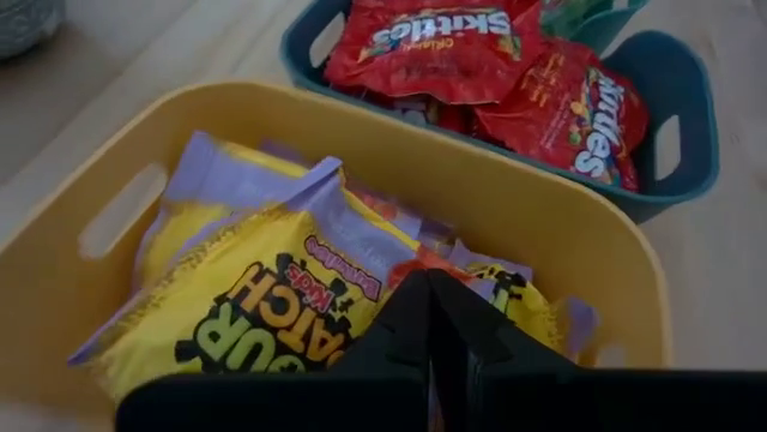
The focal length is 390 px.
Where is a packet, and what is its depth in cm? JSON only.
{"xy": [451, 49], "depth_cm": 14.6}
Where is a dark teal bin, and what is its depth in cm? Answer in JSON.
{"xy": [653, 59], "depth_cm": 16.7}
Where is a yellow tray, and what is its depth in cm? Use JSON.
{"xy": [529, 217], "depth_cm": 12.5}
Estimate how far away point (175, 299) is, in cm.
9.2
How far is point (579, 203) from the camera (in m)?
0.115
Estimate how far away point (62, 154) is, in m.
0.178
